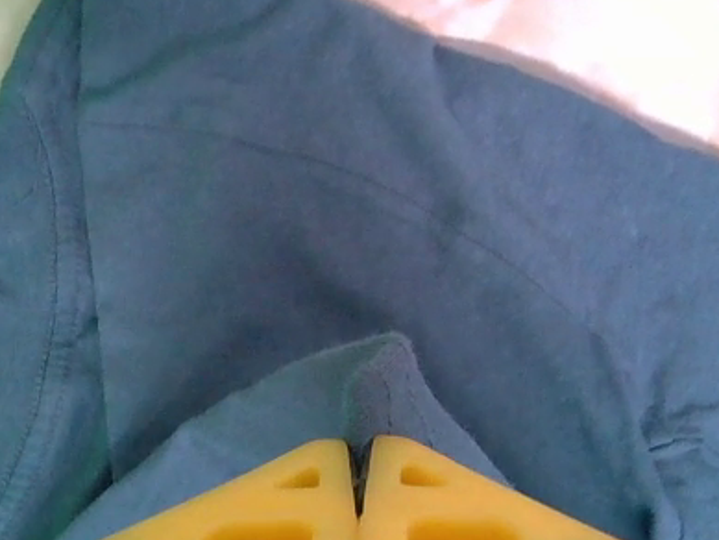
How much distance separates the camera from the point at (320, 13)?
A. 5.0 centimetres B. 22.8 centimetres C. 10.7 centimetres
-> B
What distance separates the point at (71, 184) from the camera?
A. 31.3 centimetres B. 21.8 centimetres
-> B
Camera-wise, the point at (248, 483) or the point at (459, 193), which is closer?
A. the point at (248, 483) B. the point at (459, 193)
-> A
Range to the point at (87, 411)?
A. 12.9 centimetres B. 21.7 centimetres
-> B
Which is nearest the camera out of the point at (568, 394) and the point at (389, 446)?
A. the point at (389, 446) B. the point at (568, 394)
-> A
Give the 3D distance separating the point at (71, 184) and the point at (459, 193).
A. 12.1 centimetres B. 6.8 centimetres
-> A
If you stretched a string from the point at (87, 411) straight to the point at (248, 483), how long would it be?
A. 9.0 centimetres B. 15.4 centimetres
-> B
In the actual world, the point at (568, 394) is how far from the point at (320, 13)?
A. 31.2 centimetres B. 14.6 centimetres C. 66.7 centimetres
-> B
